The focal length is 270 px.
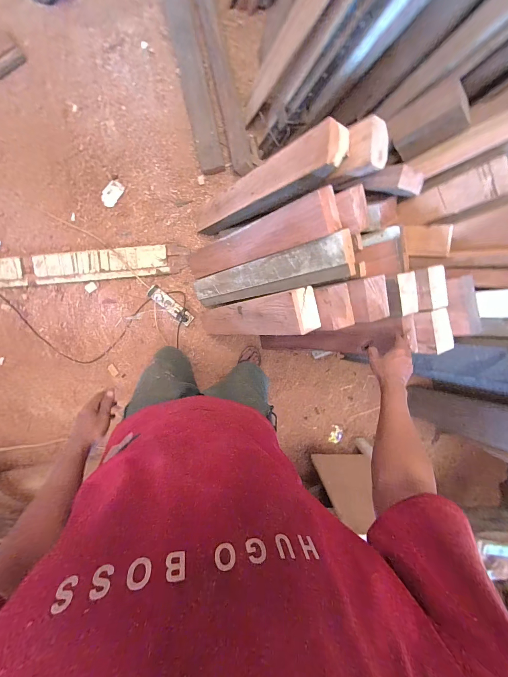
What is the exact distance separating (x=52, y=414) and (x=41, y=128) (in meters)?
1.53

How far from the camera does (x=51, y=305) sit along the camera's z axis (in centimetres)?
142.8

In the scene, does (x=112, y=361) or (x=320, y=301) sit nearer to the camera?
(x=320, y=301)

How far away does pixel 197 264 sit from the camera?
1.28 metres

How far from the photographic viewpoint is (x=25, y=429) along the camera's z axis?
5.027 feet

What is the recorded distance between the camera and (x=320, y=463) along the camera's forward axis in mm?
1219

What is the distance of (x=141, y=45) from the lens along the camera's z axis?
1381mm

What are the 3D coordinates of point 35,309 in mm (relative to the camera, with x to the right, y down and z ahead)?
(-1142, -152, 1434)

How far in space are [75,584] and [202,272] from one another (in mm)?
1215

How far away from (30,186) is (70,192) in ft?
0.74

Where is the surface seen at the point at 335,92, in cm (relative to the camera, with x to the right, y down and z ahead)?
(31.2, -94.6, 105.4)

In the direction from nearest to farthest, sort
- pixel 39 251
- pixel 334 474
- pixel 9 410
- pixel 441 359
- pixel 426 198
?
pixel 426 198 → pixel 441 359 → pixel 334 474 → pixel 39 251 → pixel 9 410

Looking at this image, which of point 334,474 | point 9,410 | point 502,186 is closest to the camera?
point 502,186

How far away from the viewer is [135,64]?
139.8cm

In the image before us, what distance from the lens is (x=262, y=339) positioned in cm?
142.2

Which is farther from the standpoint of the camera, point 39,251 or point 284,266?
point 39,251

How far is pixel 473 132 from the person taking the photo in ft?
2.40

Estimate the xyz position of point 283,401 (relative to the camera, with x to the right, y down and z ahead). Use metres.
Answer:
(0.162, 0.343, 1.488)

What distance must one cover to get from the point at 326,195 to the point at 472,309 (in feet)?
1.55

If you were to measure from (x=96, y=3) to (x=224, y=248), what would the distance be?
4.916 ft

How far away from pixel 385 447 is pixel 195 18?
6.578ft

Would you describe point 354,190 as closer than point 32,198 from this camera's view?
Yes

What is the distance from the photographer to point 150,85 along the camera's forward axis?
139.8 cm
